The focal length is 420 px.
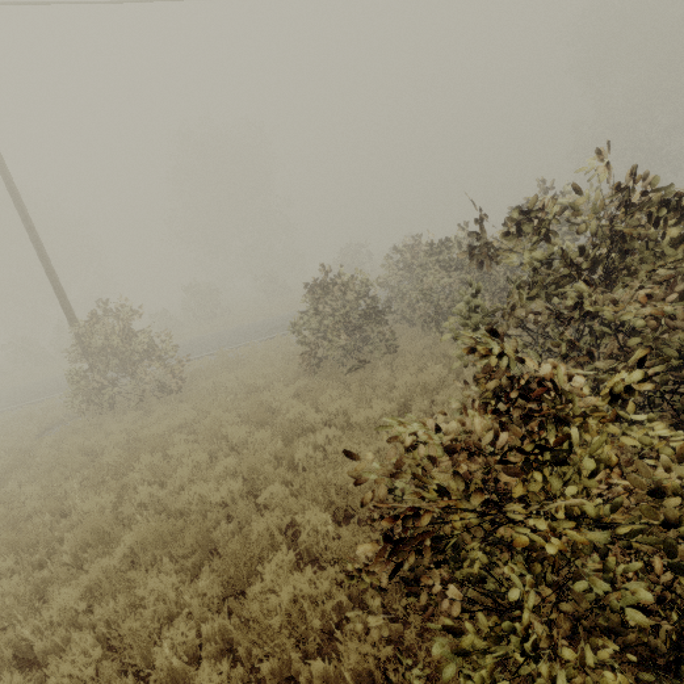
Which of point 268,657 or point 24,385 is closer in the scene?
point 268,657

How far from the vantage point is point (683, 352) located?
3810 millimetres

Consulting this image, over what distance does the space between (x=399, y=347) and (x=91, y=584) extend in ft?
29.1

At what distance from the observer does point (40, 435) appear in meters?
14.7

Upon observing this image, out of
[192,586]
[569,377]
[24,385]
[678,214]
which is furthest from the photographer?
[24,385]

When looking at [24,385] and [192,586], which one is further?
[24,385]

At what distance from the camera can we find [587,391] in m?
2.67

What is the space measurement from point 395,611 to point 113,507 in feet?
19.5

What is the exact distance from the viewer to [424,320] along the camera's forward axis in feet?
43.0

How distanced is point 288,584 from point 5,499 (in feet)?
25.0

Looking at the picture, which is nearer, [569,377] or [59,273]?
[569,377]

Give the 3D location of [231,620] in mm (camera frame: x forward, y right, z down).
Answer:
(4191, -1147, 2907)

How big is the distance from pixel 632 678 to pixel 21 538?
28.0 ft

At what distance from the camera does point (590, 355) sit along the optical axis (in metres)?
3.91

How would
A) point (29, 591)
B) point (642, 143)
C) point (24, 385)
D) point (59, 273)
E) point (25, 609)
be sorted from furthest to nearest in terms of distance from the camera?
point (59, 273), point (642, 143), point (24, 385), point (29, 591), point (25, 609)

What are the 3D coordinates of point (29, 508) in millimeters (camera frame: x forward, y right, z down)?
(7935, -5977, 3213)

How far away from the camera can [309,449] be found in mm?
7916

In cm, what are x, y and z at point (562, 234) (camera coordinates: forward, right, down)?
(1090, 566, -272)

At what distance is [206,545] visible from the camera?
567cm

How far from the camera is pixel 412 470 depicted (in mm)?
2298

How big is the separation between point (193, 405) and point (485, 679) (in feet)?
38.0

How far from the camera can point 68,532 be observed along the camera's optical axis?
6.89 metres
